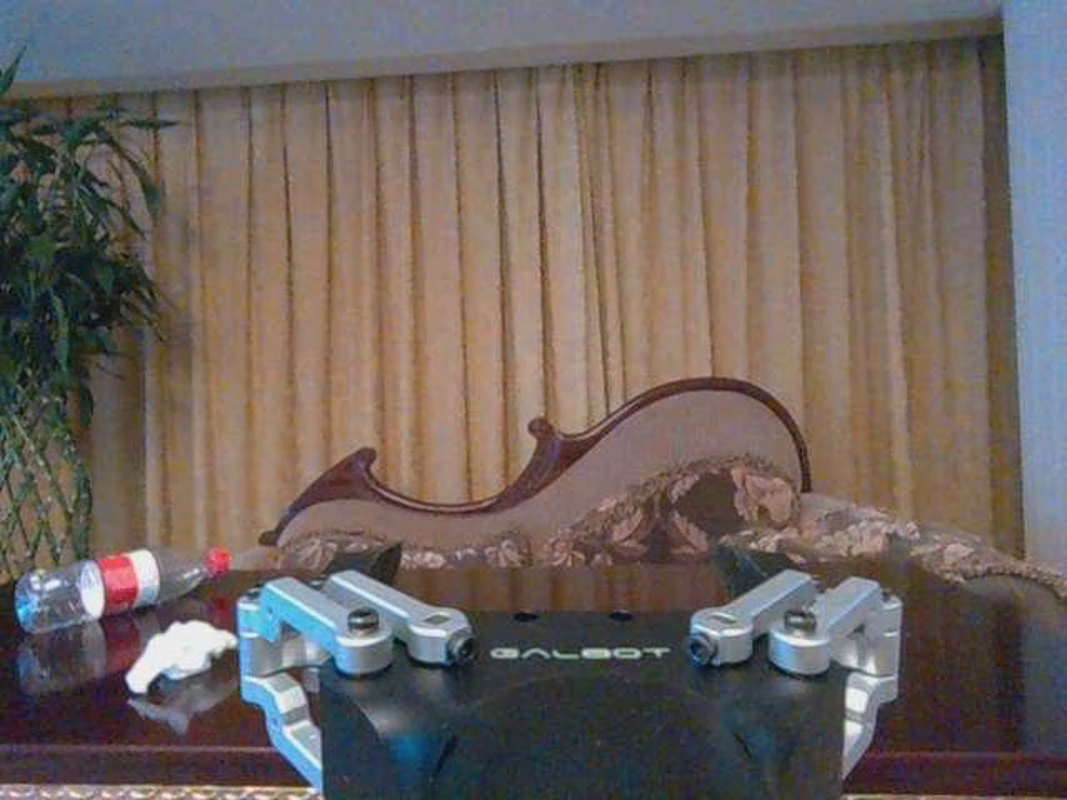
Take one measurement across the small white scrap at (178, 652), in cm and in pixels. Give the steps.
Real span ≈ 4.2 cm
Endpoints: (169, 626), (186, 675)
Span in pixels = √((186 − 169)² + (675 − 626)²) = 52 px
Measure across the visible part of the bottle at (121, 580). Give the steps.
Real span ≈ 5.9 cm
Endpoints: (116, 555), (128, 609)
Span in pixels = √((128 − 116)² + (609 − 555)²) = 55 px
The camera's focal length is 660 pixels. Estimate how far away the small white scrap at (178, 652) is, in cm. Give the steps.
Depth = focal length × real span / span in pixels = 660 × 4.2 / 52 = 53.3 cm
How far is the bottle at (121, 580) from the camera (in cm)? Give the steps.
Depth = focal length × real span / span in pixels = 660 × 5.9 / 55 = 70.8 cm
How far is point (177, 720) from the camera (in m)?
0.470
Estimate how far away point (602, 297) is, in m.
2.561
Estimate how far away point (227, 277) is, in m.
2.648
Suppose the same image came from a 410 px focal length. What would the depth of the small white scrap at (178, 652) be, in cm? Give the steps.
Depth = focal length × real span / span in pixels = 410 × 4.2 / 52 = 33.1 cm
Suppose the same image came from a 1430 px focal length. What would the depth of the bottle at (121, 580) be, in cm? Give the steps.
Depth = focal length × real span / span in pixels = 1430 × 5.9 / 55 = 153.4 cm
